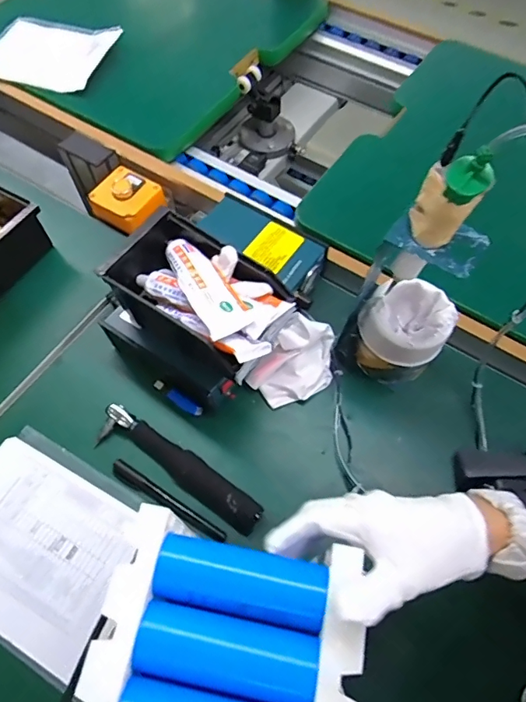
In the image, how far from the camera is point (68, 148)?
67.8cm

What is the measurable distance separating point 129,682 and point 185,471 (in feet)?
0.688

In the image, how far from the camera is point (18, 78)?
2.404 ft

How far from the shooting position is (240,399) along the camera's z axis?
532 millimetres

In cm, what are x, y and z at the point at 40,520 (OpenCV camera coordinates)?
(-22.6, 17.1, 47.6)

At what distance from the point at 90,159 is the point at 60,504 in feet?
1.552

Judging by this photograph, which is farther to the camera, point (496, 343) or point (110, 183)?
point (110, 183)

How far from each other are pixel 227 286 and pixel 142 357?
0.136 metres

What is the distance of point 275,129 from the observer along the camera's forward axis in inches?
32.58

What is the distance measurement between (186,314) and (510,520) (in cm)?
31.7

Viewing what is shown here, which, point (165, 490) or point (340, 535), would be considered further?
point (165, 490)

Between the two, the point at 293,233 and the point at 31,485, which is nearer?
the point at 31,485

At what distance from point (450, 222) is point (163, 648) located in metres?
0.352

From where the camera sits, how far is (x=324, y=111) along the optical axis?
0.895 m

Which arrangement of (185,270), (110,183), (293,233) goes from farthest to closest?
(110,183) → (293,233) → (185,270)

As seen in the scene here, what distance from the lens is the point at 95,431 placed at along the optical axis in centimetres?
51.7

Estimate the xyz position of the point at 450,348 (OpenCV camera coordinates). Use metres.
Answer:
(0.221, -0.003, 0.553)

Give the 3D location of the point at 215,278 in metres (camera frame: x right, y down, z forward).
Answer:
(-0.046, -0.070, 0.455)

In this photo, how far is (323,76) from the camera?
866 millimetres

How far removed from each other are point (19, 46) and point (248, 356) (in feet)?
2.341

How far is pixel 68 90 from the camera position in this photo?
706 millimetres

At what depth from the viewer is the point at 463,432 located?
50.2cm

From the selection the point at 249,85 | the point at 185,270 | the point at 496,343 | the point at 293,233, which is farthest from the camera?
the point at 249,85
